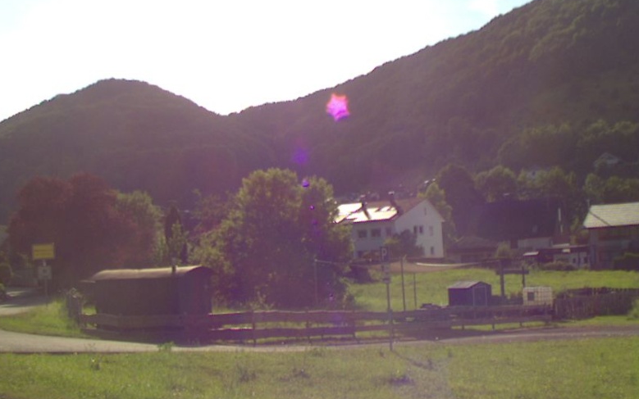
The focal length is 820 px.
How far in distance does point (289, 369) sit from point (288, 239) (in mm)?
34951

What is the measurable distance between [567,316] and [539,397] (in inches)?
1184

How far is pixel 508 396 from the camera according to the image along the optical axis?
11712 mm

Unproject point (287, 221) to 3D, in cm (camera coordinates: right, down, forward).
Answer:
(-197, 136, 5007)

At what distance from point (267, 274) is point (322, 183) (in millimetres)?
7435

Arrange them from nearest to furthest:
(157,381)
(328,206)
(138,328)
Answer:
(157,381)
(138,328)
(328,206)

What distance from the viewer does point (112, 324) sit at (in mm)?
23809

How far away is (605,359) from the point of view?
18.5 m

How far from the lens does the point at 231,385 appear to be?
13.4m

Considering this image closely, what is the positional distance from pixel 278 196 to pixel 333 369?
122 feet

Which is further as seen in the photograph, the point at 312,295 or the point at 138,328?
the point at 312,295

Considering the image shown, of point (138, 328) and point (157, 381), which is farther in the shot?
point (138, 328)

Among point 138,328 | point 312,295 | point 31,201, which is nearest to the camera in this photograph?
point 138,328

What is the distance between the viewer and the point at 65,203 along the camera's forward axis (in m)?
66.2

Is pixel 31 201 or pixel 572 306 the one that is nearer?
pixel 572 306

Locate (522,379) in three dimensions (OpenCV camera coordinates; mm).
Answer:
(3456, 2973, 13719)

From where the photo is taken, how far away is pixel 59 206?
66037 mm

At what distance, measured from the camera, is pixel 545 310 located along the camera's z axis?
39.3 meters

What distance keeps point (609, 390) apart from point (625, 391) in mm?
252

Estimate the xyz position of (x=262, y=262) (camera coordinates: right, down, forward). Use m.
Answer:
(-3.49, 3.78, 49.99)

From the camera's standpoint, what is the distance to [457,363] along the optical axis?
1737 cm

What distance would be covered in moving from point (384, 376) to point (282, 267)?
35.9 metres

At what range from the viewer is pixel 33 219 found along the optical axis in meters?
66.5
